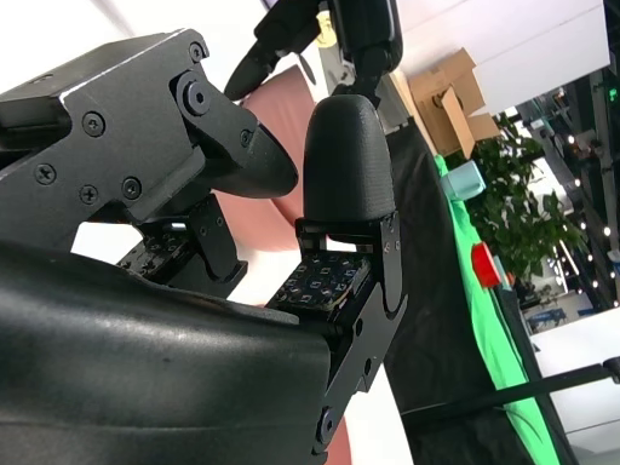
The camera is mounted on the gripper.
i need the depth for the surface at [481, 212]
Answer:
340.6 centimetres
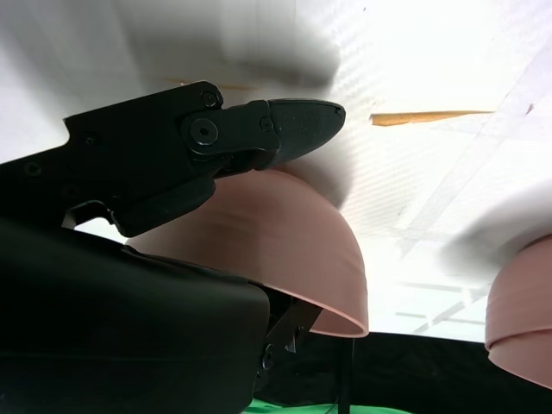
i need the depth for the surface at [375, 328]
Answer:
47.3 centimetres
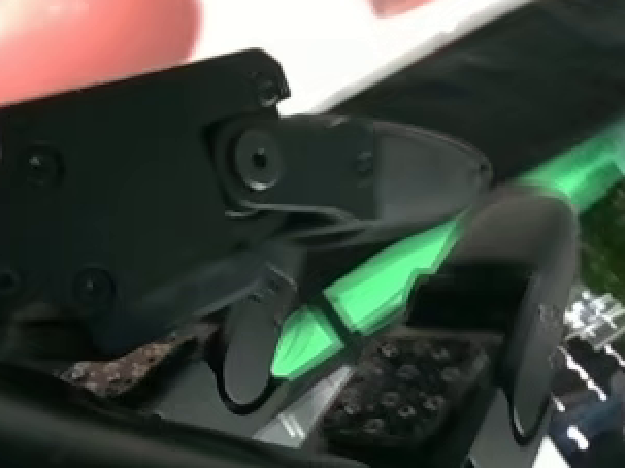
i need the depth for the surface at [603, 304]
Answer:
352.4 centimetres
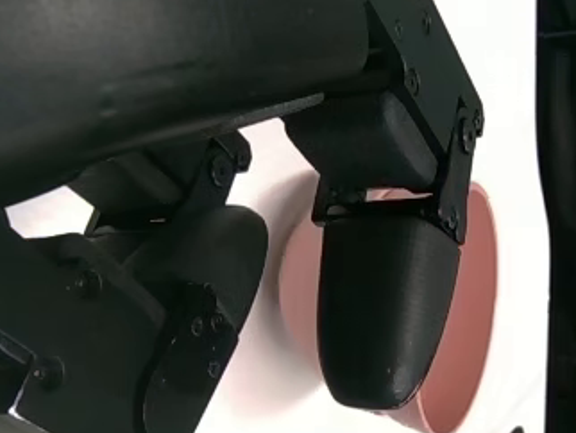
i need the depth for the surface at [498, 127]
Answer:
50.3 centimetres
